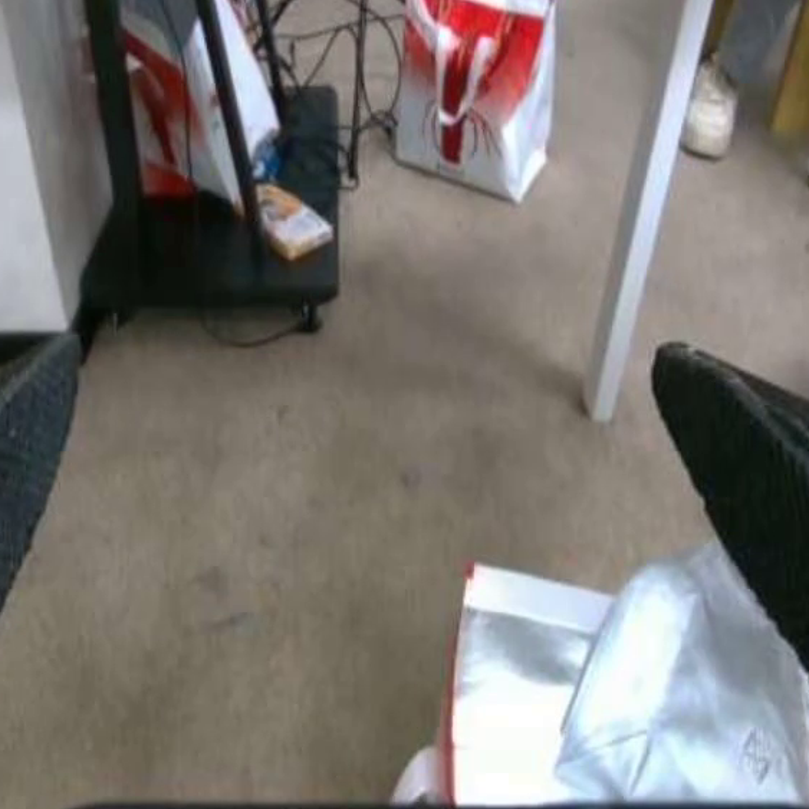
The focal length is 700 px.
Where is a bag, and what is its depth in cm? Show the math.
Pixel: (482, 25)
Edges: (401, 77), (552, 89)
Size in pixels = √((552 - 401)² + (89 - 77)²) = 151 px
Real size ≈ 30.8 cm
Distance from the camera = focal length · real size / size in pixels = 700 · 30.8 / 151 = 142.8 cm
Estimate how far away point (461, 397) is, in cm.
105.4
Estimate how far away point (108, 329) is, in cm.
116.7
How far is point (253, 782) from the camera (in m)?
0.68
